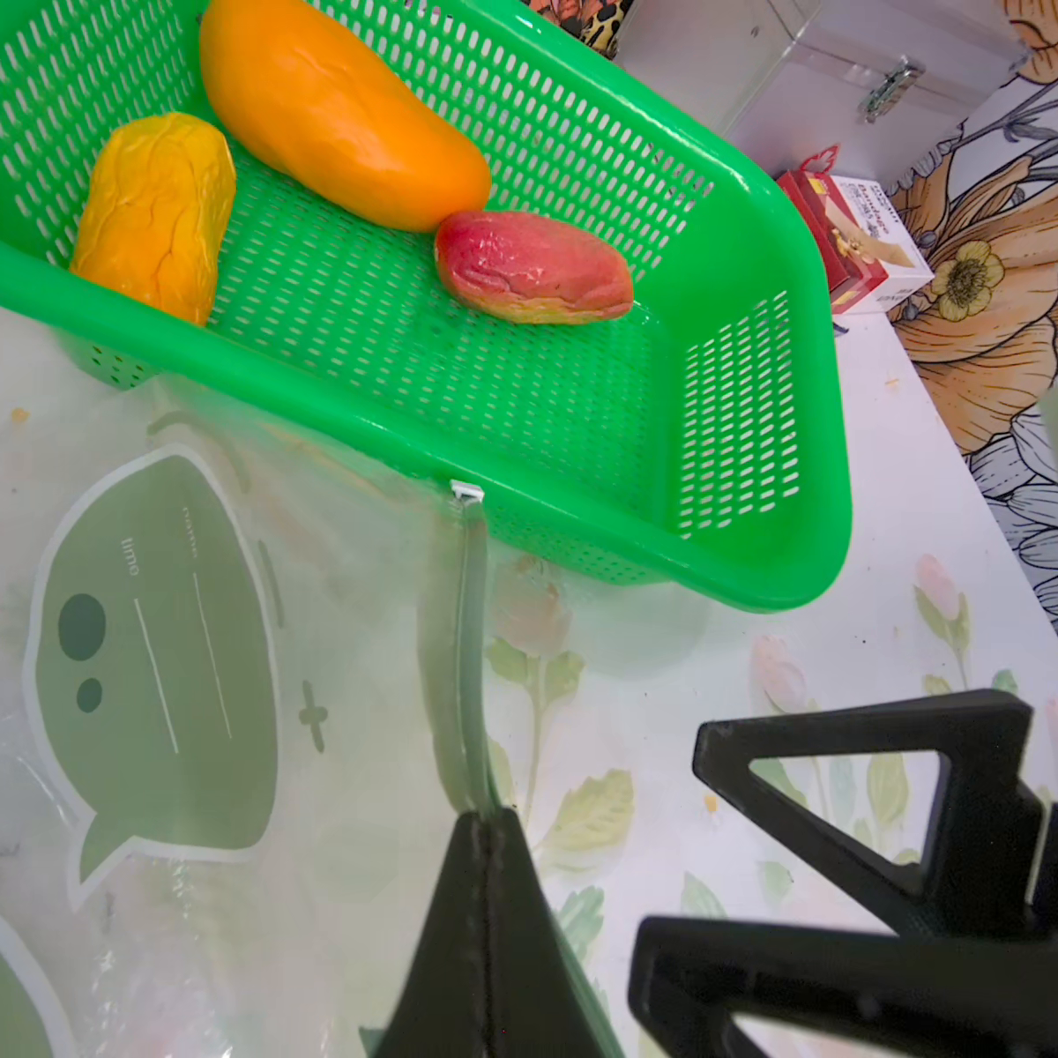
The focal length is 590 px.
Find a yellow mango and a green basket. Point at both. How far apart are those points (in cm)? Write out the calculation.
Yellow mango: pixel (309, 97), depth: about 28.3 cm
Green basket: pixel (631, 446), depth: about 36.3 cm
Gap in the image plane: about 22.7 cm
Depth gap = 36.3 - 28.3 = 8.0 cm
Total distance = sqrt(gap in the image plane^2 + depth gap^2) = sqrt(22.7^2 + 8.0^2) = 24.1 cm
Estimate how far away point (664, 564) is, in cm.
21.9
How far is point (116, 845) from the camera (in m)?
0.201
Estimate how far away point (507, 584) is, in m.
0.299
